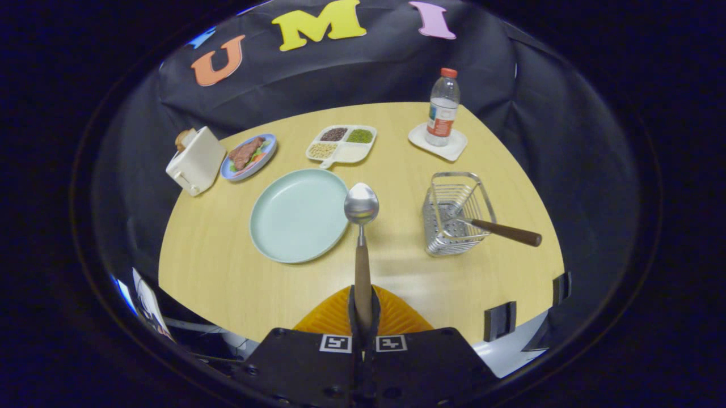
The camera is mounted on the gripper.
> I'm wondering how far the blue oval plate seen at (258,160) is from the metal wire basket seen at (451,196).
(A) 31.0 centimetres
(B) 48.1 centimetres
(B)
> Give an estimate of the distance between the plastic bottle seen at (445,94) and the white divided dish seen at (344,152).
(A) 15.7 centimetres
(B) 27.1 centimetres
(B)
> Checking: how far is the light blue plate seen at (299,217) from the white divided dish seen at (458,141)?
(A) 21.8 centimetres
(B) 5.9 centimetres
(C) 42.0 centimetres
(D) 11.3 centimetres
(C)
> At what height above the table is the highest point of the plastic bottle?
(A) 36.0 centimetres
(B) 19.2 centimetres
(B)
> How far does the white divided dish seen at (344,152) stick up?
1.8 centimetres.
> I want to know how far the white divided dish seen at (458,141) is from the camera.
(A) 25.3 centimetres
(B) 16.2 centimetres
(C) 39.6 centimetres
(C)
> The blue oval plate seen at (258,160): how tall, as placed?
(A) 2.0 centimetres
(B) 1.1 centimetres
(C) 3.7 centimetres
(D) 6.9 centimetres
(C)
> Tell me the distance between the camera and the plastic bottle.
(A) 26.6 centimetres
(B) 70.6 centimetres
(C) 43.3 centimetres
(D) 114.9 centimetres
(A)
